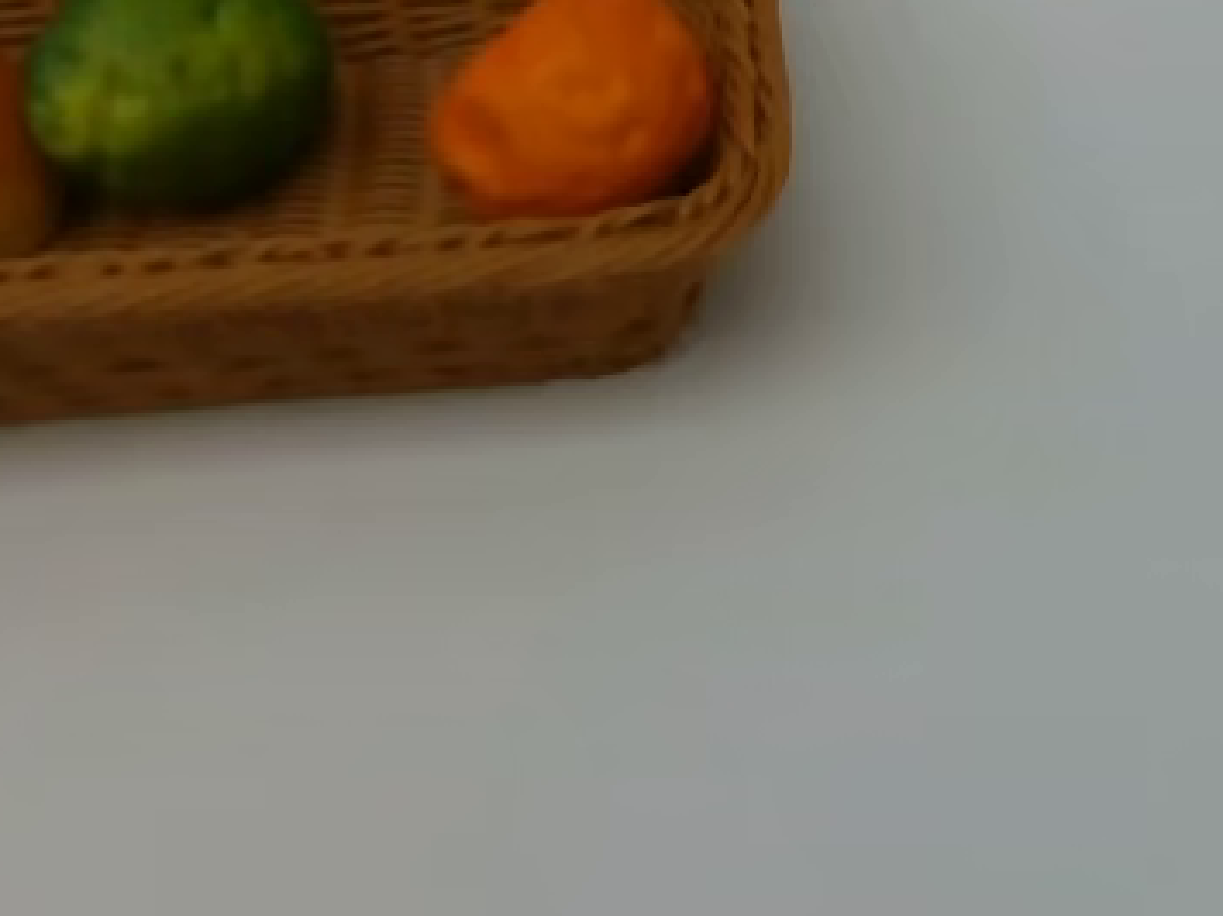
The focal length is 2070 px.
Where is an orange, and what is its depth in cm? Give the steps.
Pixel: (577, 115)
Endpoints: (477, 204), (683, 21)
Size in pixels = sqrt((683 - 477)^2 + (204 - 21)^2) = 276 px
Actual size: about 7.2 cm
Distance = focal length * actual size / size in pixels = 2070 * 7.2 / 276 = 54.0 cm
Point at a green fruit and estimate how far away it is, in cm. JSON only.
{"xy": [180, 74], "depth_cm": 55.2}
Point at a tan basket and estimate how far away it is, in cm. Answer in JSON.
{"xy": [356, 280], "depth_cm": 48.6}
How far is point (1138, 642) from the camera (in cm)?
48.9
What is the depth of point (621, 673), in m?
0.487
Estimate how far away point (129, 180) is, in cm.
56.1
